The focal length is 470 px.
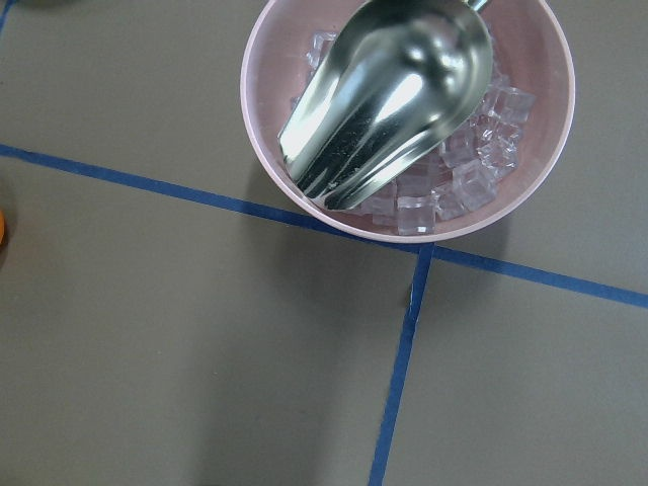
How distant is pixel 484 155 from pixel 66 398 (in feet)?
1.162

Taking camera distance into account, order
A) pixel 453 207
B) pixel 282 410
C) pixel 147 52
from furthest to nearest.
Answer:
1. pixel 147 52
2. pixel 282 410
3. pixel 453 207

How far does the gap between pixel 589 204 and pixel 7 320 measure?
46.2 centimetres

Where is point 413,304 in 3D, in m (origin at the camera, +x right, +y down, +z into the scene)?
(0.067, 0.047, 0.354)

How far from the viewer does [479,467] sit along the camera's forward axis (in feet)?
1.093

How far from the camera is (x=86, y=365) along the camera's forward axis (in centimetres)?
35.7

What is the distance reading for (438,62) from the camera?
0.295 meters

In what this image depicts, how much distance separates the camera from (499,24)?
1.050 feet

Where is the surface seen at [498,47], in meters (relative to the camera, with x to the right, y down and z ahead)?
(0.122, -0.136, 0.328)

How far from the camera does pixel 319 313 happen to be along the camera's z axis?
0.356m

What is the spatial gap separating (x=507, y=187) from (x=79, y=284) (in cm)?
32.5

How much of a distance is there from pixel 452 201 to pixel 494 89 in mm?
84

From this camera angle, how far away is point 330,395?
0.346 metres

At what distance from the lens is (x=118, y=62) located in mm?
398

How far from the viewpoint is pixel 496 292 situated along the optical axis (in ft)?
1.157

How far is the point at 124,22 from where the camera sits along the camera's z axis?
405 mm

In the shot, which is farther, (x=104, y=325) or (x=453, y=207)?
(x=104, y=325)

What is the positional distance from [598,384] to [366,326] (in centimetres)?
17.3

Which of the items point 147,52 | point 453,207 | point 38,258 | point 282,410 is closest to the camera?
point 453,207

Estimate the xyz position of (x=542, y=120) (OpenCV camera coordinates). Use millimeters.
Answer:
(140, -78, 302)

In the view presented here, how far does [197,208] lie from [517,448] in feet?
0.981

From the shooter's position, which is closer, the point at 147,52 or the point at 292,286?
the point at 292,286
